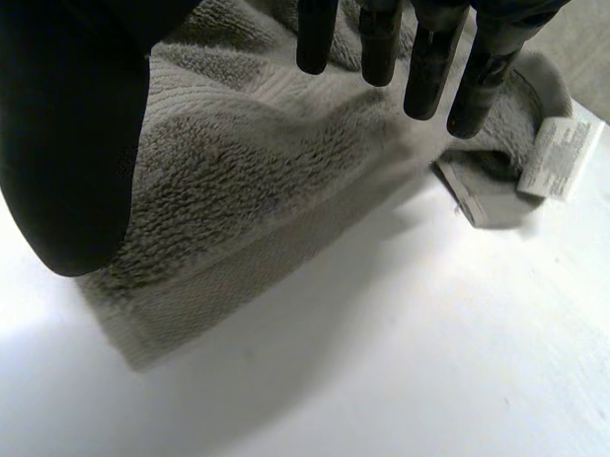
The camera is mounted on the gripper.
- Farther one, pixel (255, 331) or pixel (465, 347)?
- Pixel (465, 347).
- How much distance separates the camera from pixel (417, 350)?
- About 14.6 centimeters.
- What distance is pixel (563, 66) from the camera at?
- About 64.0 centimeters.
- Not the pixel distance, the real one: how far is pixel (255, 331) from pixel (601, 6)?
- About 75.6 centimeters.
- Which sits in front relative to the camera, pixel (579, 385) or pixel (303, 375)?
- Pixel (303, 375).
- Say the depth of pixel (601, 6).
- About 58.9 centimeters.
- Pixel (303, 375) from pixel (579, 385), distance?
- About 12.4 centimeters.
